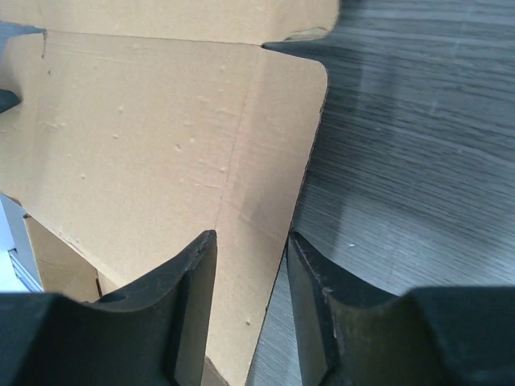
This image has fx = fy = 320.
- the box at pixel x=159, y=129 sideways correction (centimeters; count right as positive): -6
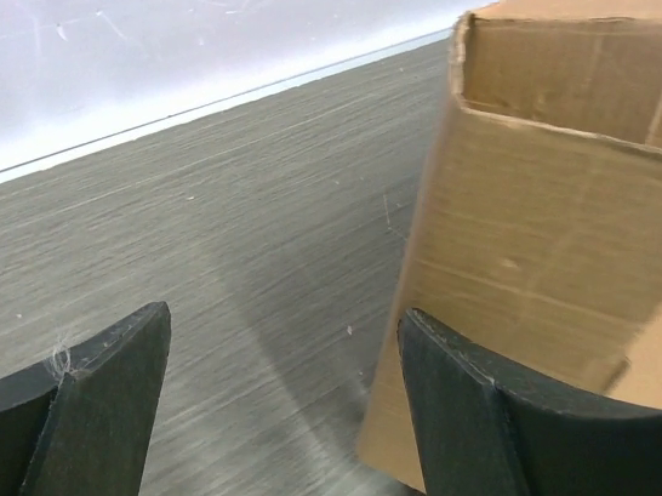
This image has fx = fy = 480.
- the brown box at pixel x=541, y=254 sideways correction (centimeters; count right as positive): +7
